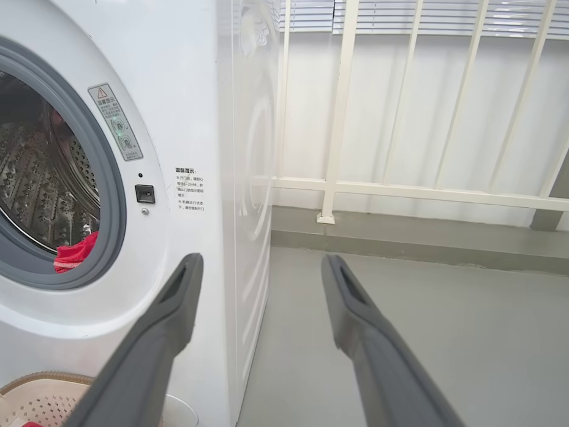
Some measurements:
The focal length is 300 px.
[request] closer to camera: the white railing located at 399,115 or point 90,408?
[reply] point 90,408
